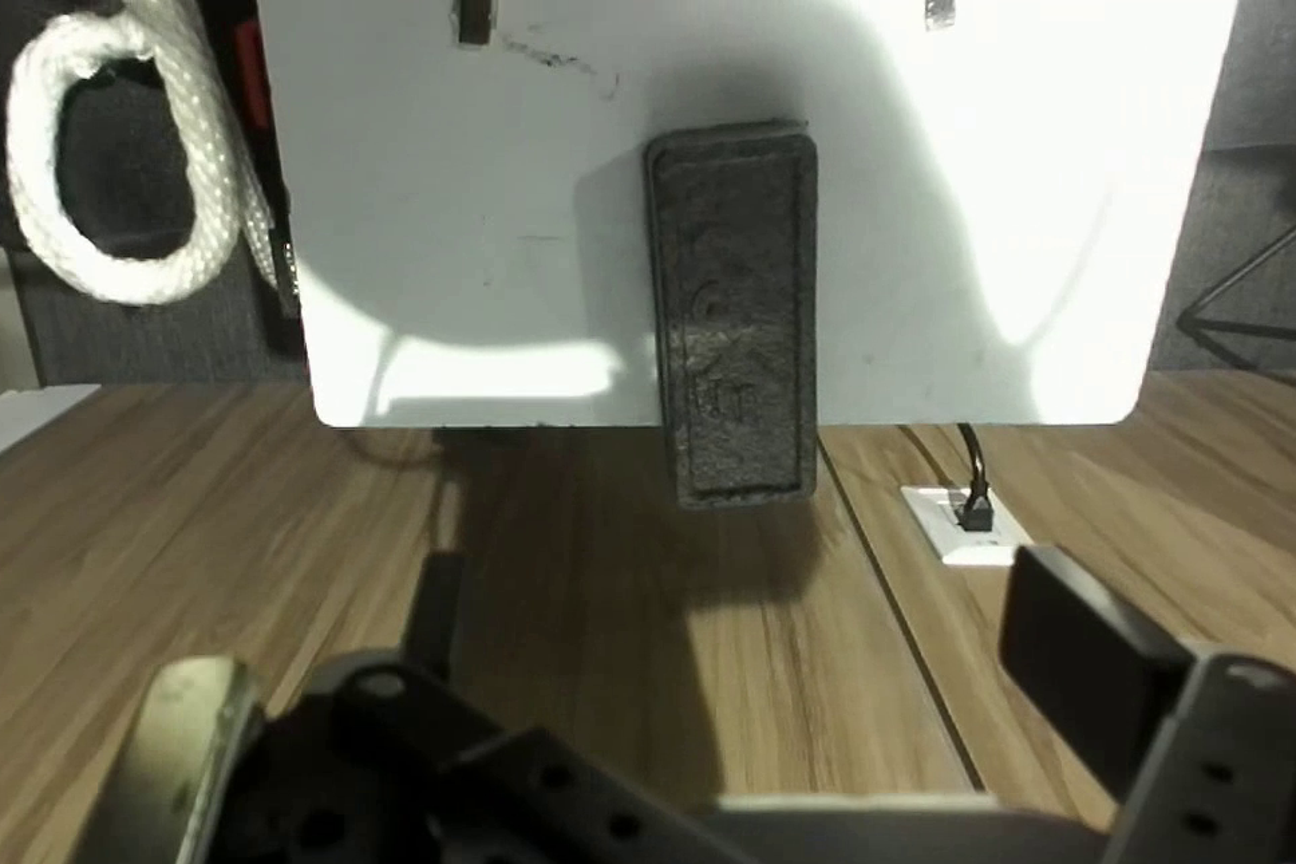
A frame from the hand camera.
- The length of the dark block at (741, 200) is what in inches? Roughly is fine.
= 5
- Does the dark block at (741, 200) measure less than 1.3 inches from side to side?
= no
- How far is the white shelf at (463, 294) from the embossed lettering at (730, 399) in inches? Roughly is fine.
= 4
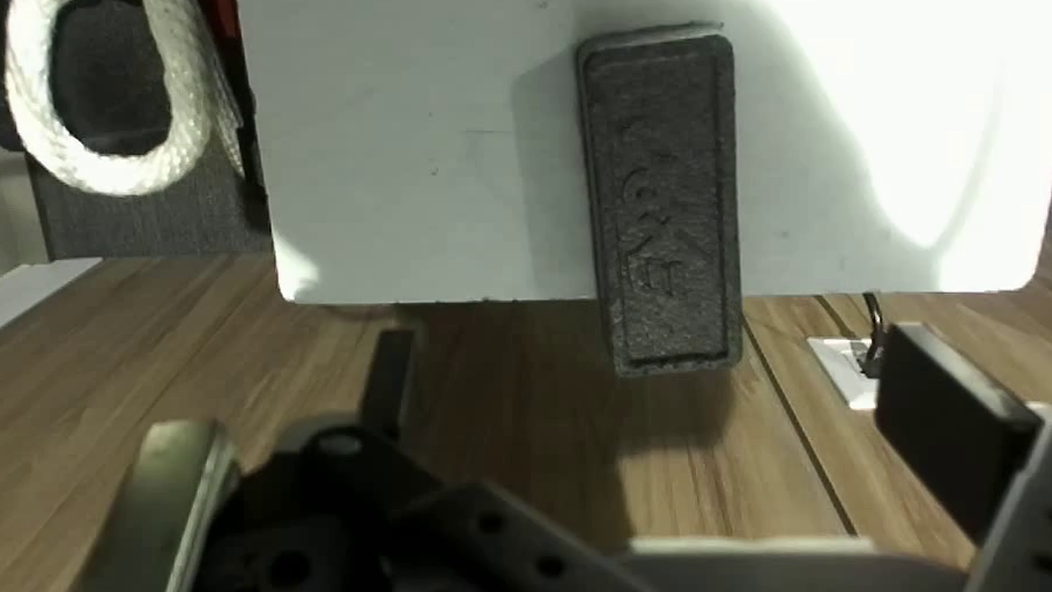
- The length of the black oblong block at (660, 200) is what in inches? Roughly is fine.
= 5
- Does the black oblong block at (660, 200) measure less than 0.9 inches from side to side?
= no
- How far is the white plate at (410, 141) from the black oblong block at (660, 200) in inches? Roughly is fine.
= 4
